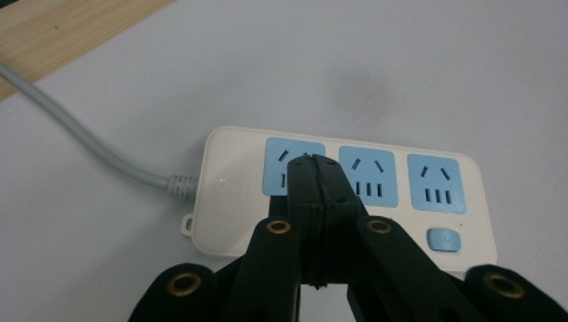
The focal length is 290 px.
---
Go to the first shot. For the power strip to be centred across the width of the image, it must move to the left.
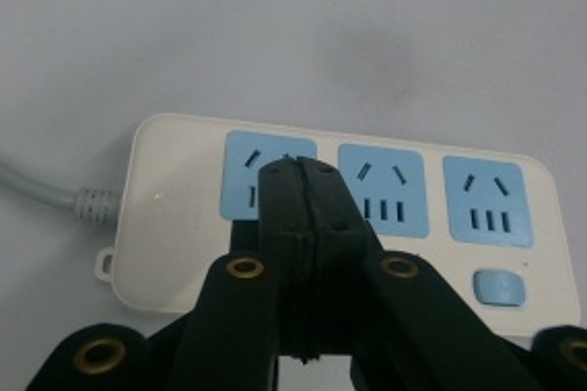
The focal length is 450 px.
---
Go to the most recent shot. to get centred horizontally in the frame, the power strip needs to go left.
